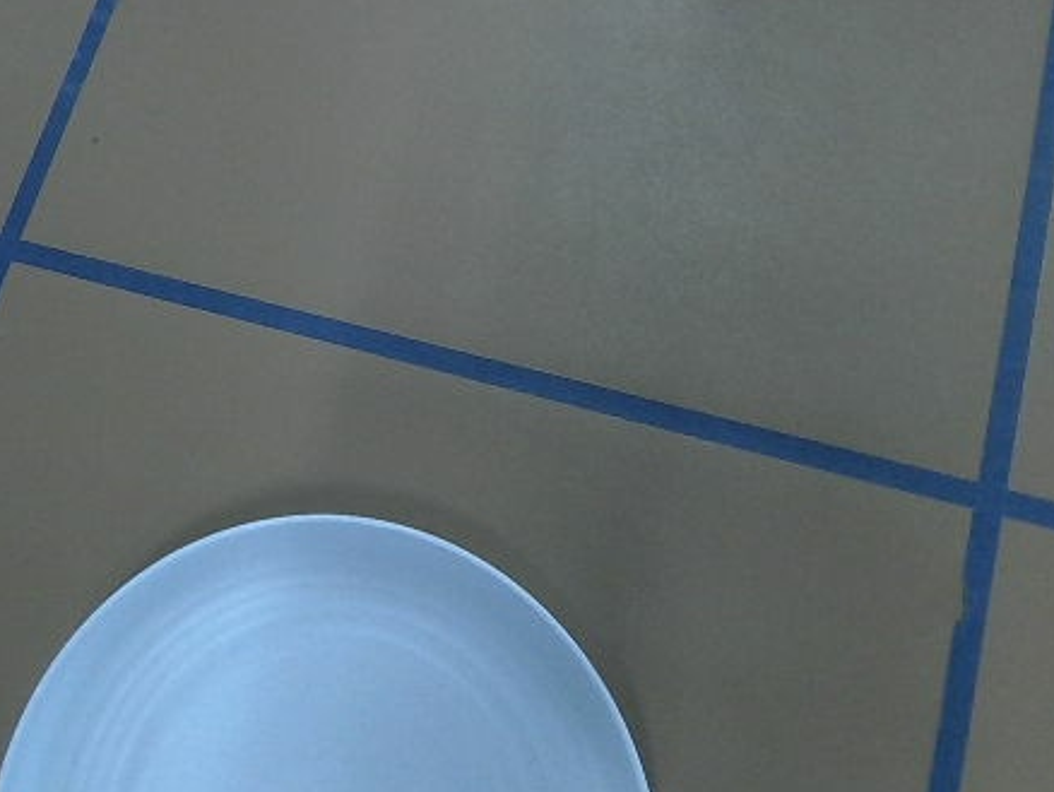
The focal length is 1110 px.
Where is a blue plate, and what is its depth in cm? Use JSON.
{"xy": [318, 704], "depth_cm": 40.9}
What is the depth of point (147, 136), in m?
0.49
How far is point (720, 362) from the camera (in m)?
0.43
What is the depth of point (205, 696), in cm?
41.1
